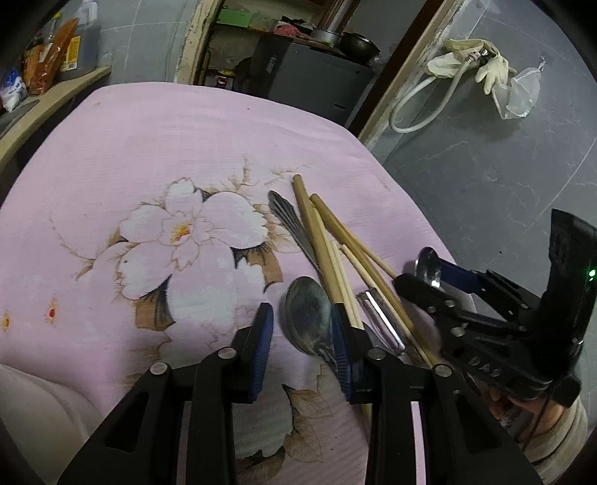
(1) Give the depth of pixel [211, 252] relative to the camera.
Options: 8.7 cm | 12.7 cm | 6.0 cm
Solution: 12.7 cm
(2) What's the depth of pixel [191, 100] in this frame?
Options: 22.1 cm | 48.3 cm
Solution: 22.1 cm
(3) Determine whether pixel [194, 166] is located at a distance greater than 30 cm from the camera.
Options: Yes | No
Solution: No
(4) Camera distance of pixel [269, 269]?
Options: 5.5 cm | 8.8 cm | 3.5 cm | 14.0 cm
Solution: 14.0 cm
